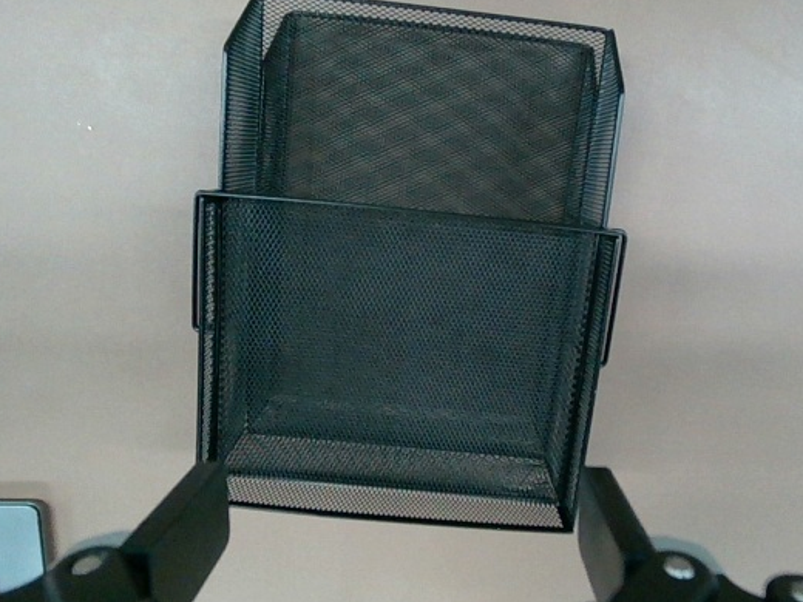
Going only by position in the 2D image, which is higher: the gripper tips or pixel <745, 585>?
the gripper tips
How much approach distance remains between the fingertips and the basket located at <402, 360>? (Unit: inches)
approximately 13.5 inches
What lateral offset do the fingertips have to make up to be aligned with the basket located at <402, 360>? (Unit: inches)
left 1.0 inches
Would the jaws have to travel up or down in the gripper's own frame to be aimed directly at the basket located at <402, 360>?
down
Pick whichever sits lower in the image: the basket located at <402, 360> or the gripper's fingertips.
the gripper's fingertips
